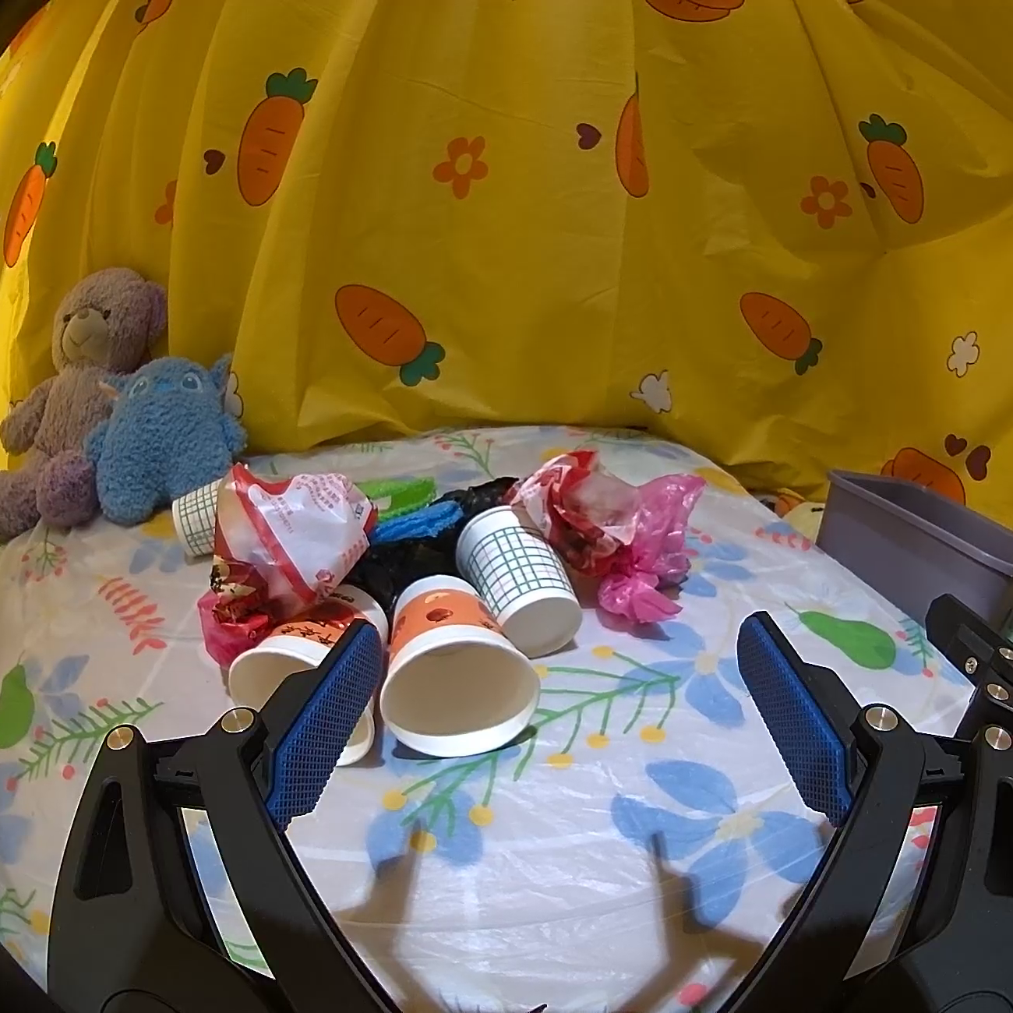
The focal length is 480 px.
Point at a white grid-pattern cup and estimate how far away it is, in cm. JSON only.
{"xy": [516, 571], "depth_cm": 26.3}
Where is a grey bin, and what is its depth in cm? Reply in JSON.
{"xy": [914, 543], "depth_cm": 31.1}
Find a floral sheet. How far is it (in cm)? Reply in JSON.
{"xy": [498, 880], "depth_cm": 14.2}
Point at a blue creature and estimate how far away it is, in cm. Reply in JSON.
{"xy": [169, 437], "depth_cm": 35.6}
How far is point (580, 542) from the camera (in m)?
0.299
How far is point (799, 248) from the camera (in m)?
0.566
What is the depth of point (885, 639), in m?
0.286
